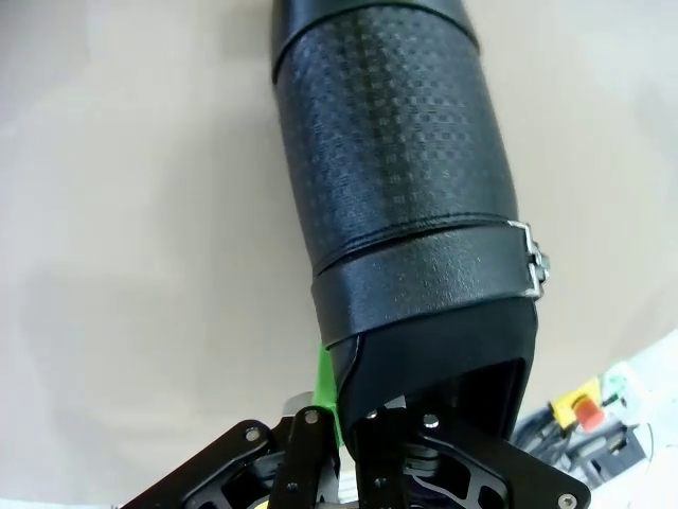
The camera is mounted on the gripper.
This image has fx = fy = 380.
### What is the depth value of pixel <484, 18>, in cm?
14.9

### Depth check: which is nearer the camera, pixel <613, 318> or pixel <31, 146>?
pixel <31, 146>

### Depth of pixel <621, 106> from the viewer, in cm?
17.8

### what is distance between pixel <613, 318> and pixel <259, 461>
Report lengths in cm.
30.2

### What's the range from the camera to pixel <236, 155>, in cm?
16.5

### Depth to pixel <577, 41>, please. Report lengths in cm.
15.8

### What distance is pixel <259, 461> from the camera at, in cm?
9.7

